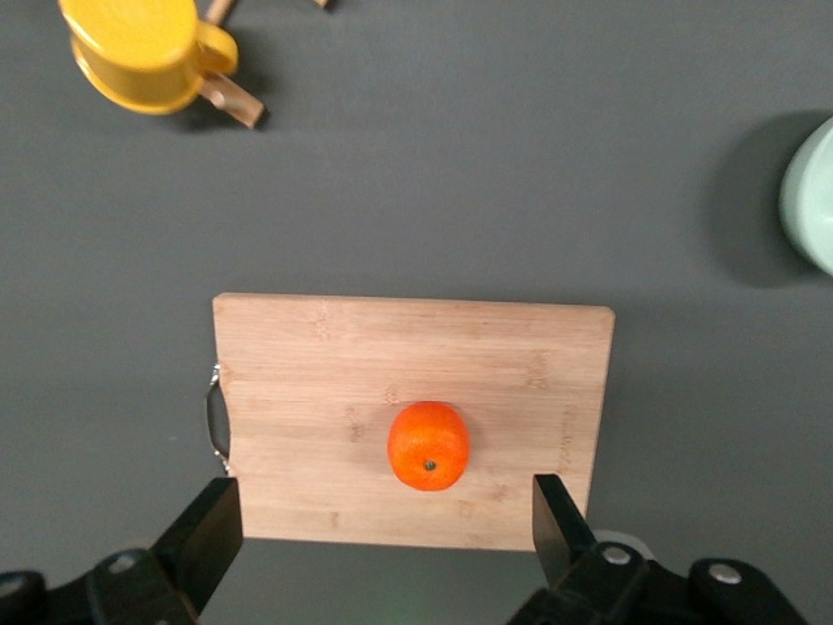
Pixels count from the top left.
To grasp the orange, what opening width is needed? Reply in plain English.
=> 6.4 centimetres or so.
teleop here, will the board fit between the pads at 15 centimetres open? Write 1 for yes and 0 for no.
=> 0
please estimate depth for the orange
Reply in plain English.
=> Its depth is about 39.0 centimetres.
